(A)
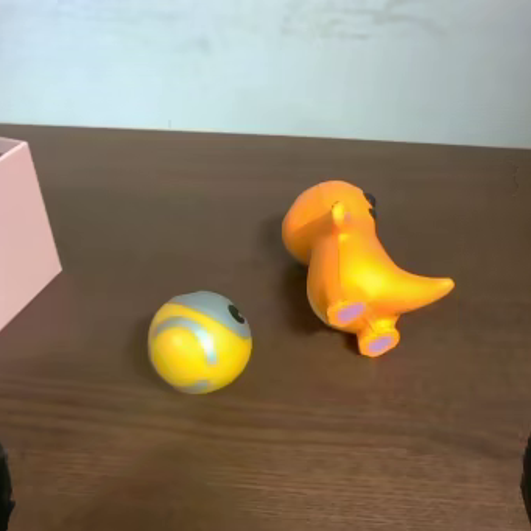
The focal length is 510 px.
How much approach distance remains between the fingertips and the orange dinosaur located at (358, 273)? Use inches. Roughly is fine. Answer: 8 inches
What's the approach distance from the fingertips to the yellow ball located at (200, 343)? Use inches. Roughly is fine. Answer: 7 inches
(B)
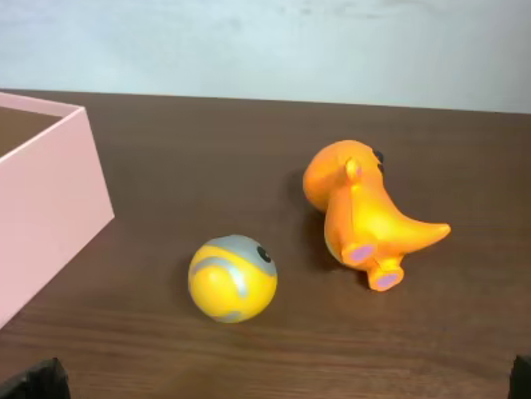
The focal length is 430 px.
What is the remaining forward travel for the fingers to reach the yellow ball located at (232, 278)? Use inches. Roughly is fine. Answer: 7 inches
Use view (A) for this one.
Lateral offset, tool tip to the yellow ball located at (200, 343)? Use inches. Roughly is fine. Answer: left: 1 inch
